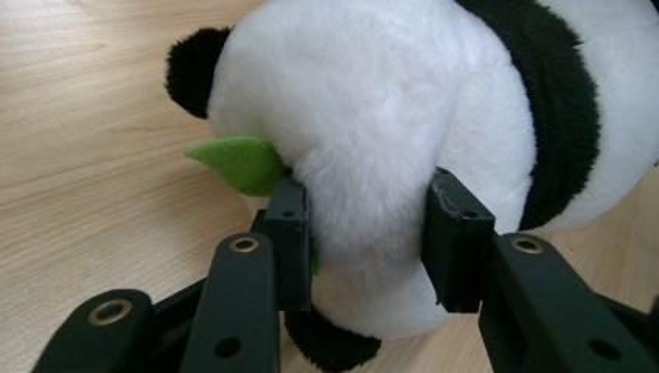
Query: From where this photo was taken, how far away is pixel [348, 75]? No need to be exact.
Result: Roughly 0.09 metres
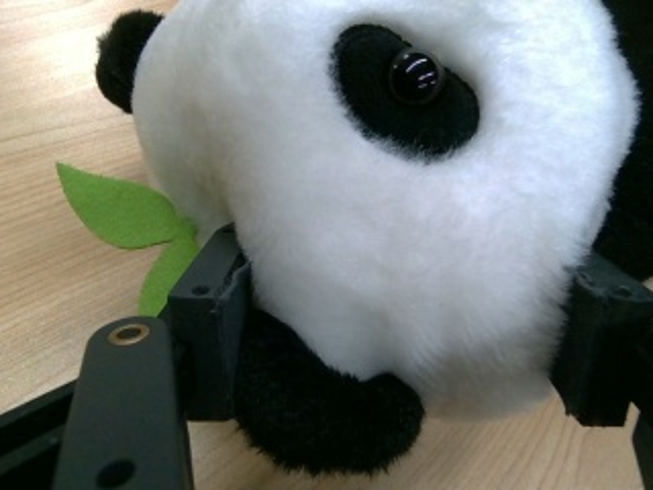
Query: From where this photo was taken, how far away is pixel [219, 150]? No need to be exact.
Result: Roughly 0.08 metres
